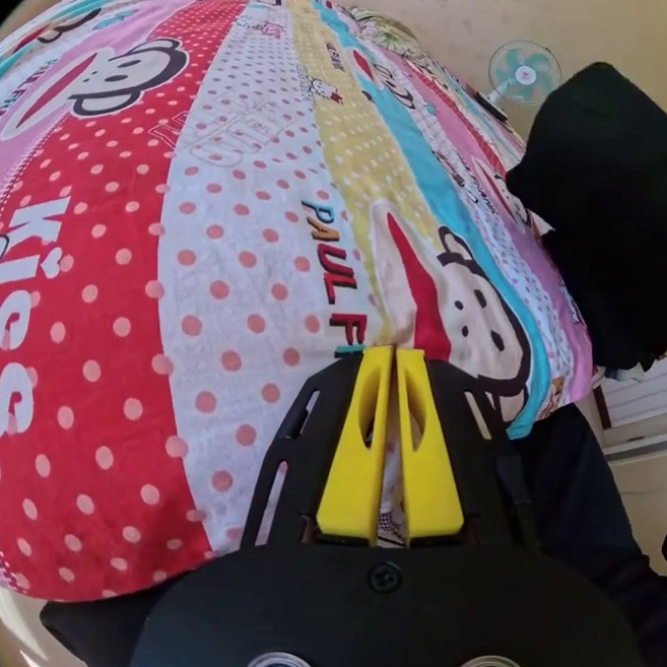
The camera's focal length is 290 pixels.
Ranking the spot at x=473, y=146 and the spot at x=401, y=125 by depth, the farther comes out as the spot at x=473, y=146.
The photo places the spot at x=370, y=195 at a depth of 219 mm.
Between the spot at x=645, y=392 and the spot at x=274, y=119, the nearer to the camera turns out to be the spot at x=274, y=119.
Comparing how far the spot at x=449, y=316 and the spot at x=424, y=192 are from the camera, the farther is the spot at x=424, y=192.
